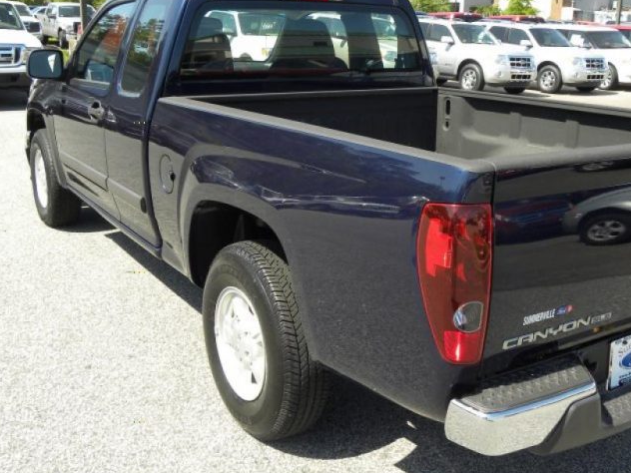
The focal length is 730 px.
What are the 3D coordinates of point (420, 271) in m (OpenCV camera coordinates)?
(0.31, 0.10, 2.16)

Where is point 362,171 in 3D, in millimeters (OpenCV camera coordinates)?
(154, -212, 2364)

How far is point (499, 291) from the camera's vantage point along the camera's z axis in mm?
2149

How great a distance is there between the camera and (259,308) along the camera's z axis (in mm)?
2901

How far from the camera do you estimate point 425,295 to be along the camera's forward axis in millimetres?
2169

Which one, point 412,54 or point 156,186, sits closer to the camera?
point 156,186

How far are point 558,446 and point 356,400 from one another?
141 centimetres

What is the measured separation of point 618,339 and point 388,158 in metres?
1.04

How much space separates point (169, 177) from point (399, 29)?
1.96 metres

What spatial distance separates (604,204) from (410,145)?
235cm

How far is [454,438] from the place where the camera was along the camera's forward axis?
2.24m

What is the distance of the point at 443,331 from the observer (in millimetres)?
2171

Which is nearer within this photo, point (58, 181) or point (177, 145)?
point (177, 145)

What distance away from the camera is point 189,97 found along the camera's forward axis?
3824 millimetres

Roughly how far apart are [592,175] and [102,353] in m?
2.79

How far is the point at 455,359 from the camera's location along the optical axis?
7.19 feet

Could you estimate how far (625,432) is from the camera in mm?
3292

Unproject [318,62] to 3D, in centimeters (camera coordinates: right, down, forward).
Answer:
(2, -105, 440)

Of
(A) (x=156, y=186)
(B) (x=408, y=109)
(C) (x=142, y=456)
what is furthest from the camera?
(B) (x=408, y=109)

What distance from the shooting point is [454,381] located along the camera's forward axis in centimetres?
223

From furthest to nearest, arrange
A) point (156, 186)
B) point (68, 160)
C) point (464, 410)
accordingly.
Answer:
point (68, 160) → point (156, 186) → point (464, 410)

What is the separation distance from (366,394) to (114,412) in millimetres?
1193
